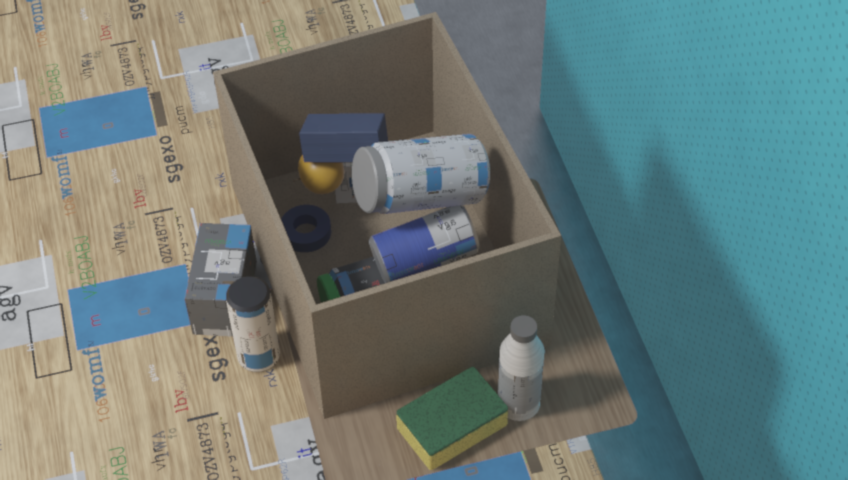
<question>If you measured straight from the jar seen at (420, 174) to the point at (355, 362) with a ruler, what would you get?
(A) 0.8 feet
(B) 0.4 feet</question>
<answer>A</answer>
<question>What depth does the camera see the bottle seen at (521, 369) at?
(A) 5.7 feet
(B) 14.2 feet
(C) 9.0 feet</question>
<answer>A</answer>
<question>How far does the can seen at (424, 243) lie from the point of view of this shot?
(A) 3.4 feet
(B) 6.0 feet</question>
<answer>B</answer>
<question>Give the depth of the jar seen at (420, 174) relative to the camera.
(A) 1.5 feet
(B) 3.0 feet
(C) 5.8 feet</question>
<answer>C</answer>
